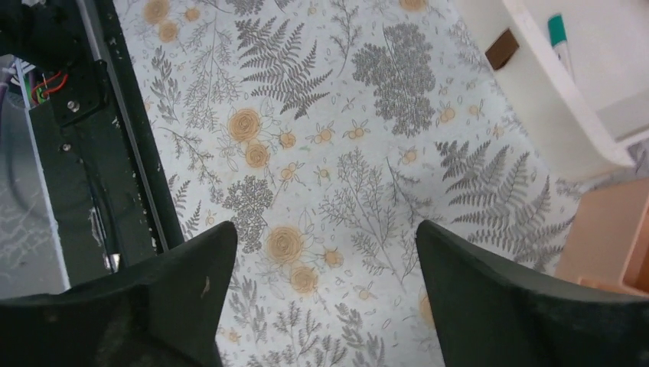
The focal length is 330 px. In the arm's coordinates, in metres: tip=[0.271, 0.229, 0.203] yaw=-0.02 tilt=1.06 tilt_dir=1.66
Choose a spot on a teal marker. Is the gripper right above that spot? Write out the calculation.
Teal marker: at (561, 34)
Going straight down, the gripper lands at: (365, 238)
Offset right in the image ≈ 0.197 m
Offset up in the image ≈ 0.191 m
Image right, in the arm's axes = (cos(yaw), sin(yaw)) = (cos(-0.02), sin(-0.02)) = (1.000, -0.020)
Image up, in the arm's axes = (-sin(yaw), cos(yaw)) = (0.020, 1.000)
Move = offset right × image right + offset up × image up = 0.197 × (1.000, -0.020) + 0.191 × (0.020, 1.000) = (0.201, 0.187) m
Goal = tip + move = (0.271, 0.229) + (0.201, 0.187) = (0.472, 0.416) m
Length of the move = √(0.201² + 0.187²) = 0.275 m
Lined up (within 0.02 m)? 0.275 ≥ 0.02, so no
